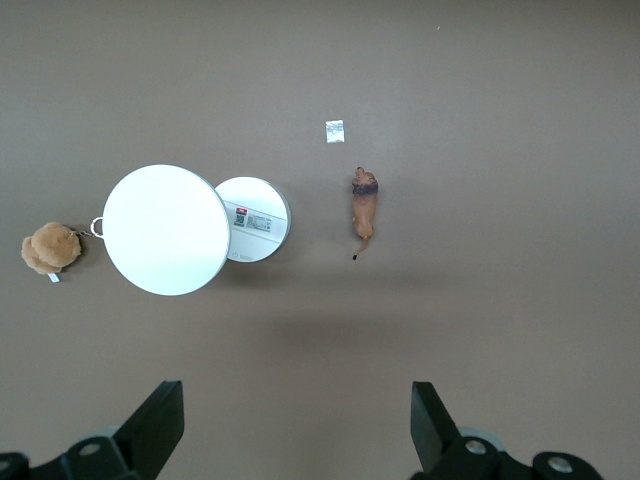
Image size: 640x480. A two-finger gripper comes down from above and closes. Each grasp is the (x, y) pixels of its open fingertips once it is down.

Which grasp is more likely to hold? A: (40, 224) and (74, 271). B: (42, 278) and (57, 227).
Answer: A

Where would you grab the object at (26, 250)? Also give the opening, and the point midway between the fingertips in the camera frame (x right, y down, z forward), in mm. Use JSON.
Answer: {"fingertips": [[40, 225], [73, 271]], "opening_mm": 82, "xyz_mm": [-394, 6, 569]}

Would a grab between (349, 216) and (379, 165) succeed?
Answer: No

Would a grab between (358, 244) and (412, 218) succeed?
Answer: No

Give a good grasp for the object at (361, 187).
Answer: [[344, 204], [383, 204]]

